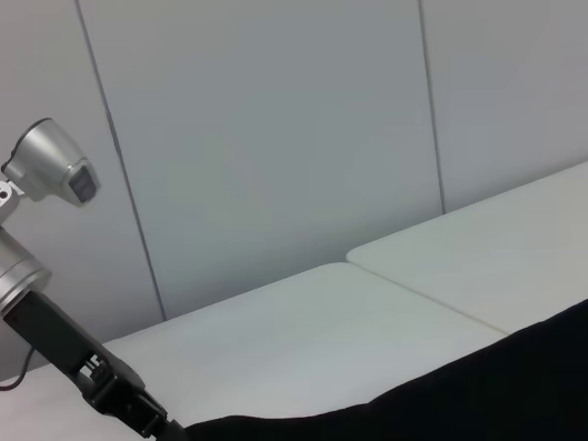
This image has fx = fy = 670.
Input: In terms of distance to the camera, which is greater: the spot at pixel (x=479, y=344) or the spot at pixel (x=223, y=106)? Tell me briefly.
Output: Farther: the spot at pixel (x=223, y=106)
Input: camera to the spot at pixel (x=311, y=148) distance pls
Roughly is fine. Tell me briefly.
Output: Somewhere near 826mm.
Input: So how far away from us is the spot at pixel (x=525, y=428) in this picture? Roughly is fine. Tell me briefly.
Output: Roughly 450mm from the viewpoint.
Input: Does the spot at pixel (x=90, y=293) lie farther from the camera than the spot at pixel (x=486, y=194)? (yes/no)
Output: no
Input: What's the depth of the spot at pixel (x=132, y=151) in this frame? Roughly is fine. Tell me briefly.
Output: Maybe 750mm.
